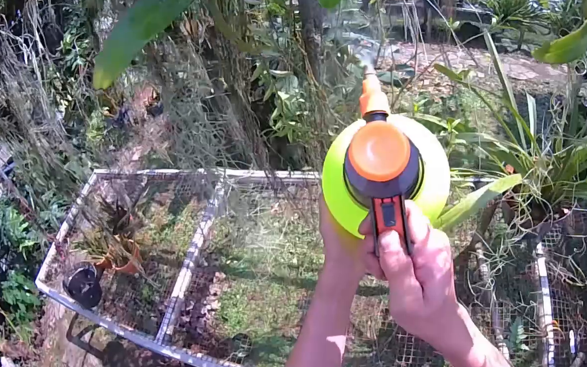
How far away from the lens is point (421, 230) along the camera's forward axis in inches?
8.12

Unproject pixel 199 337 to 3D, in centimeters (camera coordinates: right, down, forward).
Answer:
(-58.7, 85.1, 156.2)

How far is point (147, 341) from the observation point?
3.280 feet

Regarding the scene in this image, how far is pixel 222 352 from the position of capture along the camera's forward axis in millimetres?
1459

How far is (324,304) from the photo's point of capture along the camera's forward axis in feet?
1.22

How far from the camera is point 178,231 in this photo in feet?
7.16

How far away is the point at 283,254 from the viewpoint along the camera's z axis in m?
1.87

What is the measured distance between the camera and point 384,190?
205 mm

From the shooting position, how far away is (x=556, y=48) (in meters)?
0.09

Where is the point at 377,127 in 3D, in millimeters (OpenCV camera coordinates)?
(43, -30, 155)

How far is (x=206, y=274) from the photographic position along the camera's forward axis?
1829 mm

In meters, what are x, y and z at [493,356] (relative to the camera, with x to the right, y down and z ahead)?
(0.190, 0.170, 0.219)
